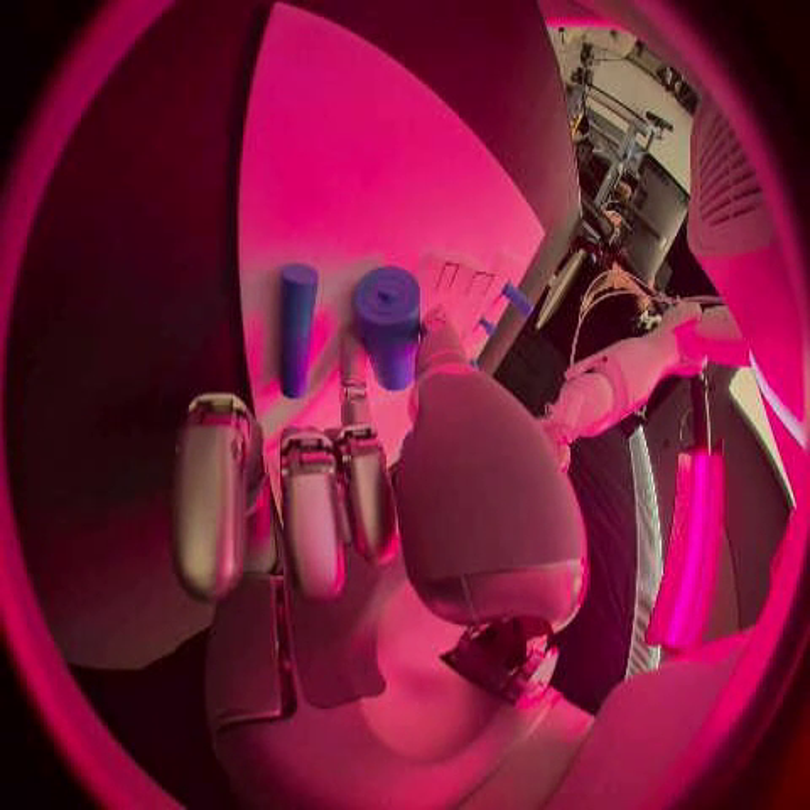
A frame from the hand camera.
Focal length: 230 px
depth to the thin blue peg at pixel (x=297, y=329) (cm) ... 8.1
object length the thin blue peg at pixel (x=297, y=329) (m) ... 0.047
